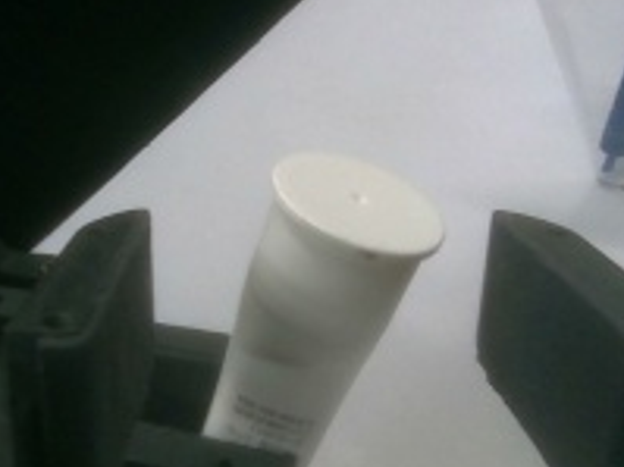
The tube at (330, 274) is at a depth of 93 mm.
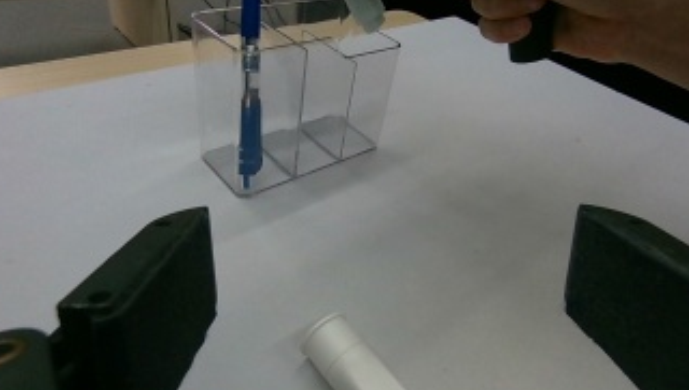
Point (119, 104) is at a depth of 372 mm.
